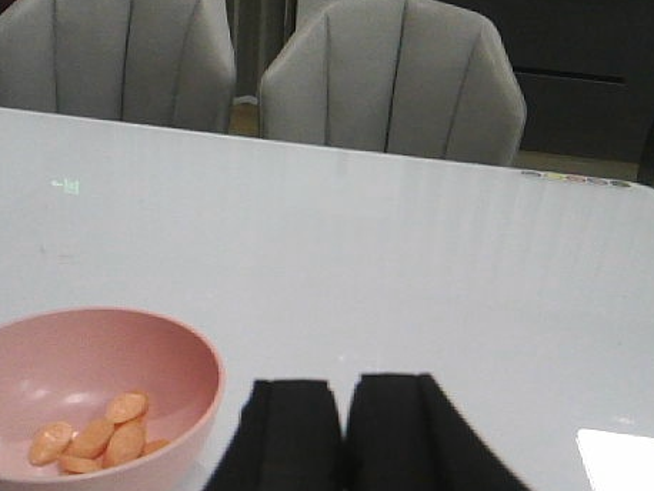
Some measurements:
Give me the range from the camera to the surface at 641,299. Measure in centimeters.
It's about 62.8cm away.
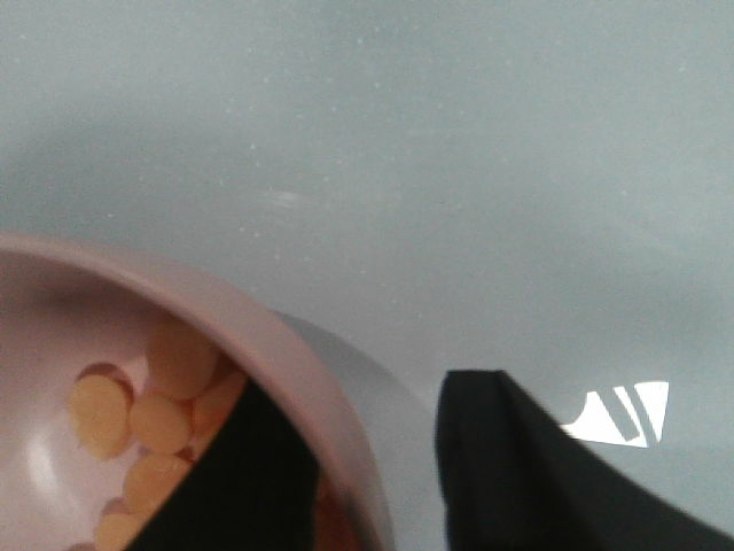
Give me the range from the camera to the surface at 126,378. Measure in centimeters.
It's about 15.6cm away.
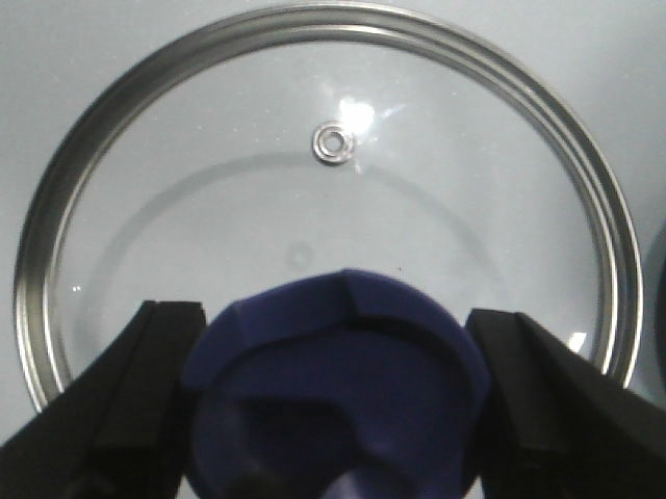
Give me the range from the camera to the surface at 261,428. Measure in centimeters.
It's about 8.0cm away.
